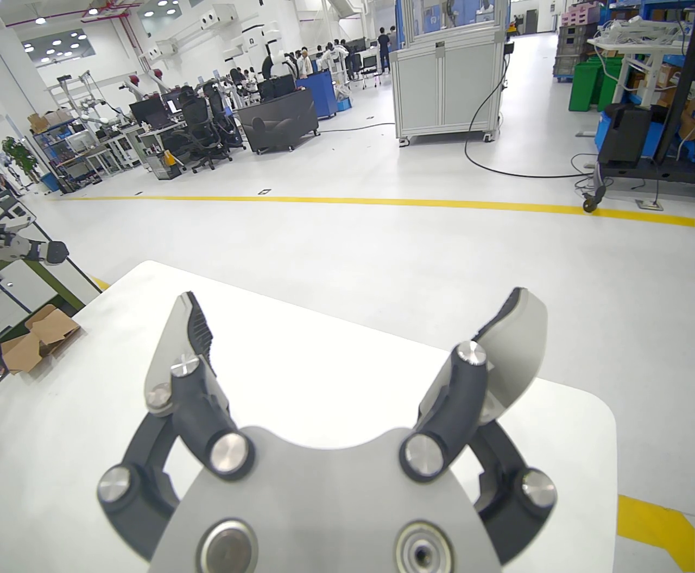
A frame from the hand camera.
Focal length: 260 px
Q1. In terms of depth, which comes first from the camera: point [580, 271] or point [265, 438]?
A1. When point [580, 271] and point [265, 438] are compared by distance to the camera, the closer is point [265, 438].

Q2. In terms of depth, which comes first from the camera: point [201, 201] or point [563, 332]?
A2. When point [201, 201] and point [563, 332] are compared by distance to the camera, the closer is point [563, 332].

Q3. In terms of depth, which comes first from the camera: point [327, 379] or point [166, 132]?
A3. When point [327, 379] and point [166, 132] are compared by distance to the camera, the closer is point [327, 379].

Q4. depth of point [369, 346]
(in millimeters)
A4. The z-distance from the camera to point [369, 346] is 378mm.

